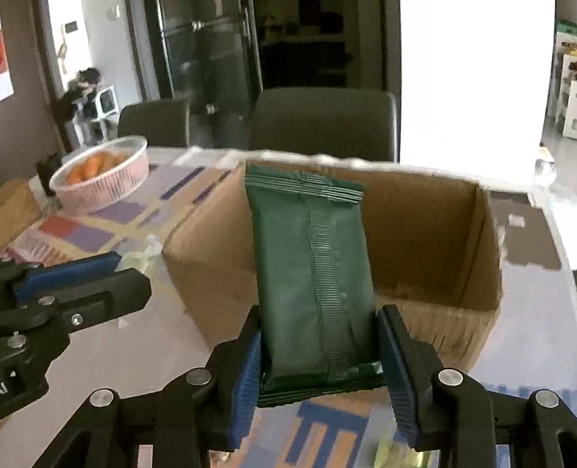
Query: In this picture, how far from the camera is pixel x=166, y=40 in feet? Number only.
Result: 5.5
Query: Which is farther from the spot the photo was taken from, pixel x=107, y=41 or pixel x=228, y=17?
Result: pixel x=107, y=41
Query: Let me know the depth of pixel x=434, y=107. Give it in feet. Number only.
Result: 3.8
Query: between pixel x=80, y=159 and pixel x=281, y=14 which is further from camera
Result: pixel x=281, y=14
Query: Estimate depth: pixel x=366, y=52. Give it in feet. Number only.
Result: 4.3
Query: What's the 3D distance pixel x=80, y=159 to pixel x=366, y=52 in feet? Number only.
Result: 4.0
